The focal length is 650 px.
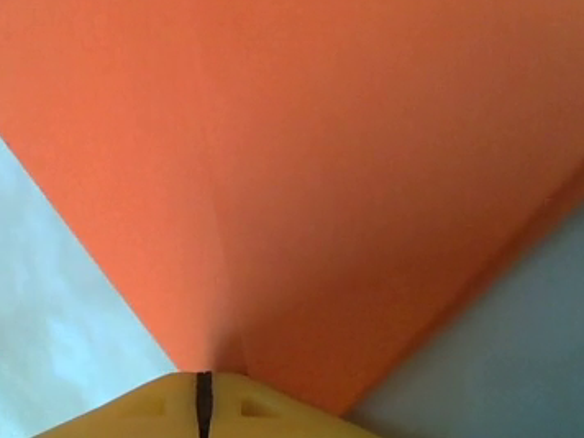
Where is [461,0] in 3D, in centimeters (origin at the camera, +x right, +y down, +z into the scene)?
(1.6, -2.1, 6.2)

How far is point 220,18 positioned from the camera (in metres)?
0.077

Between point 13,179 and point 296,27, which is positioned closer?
point 296,27

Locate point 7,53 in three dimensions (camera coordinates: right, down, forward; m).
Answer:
(-0.049, -0.029, 0.104)

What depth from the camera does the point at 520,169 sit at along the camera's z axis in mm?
63

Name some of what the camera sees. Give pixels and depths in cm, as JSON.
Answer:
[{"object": "paper", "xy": [368, 95], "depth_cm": 7.0}]

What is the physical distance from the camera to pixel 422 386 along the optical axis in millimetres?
77

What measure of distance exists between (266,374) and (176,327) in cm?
1.7

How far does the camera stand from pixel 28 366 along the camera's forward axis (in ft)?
0.426

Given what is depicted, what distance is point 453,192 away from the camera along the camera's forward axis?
0.068 m

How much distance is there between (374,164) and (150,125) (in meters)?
0.035

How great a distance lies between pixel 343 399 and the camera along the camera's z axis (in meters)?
0.084

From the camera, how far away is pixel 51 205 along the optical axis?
110 millimetres

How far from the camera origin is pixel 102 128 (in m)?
0.096

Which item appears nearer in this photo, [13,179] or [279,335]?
[279,335]

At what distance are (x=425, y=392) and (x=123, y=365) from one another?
0.055 m

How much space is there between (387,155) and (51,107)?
0.060m

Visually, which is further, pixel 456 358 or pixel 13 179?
pixel 13 179
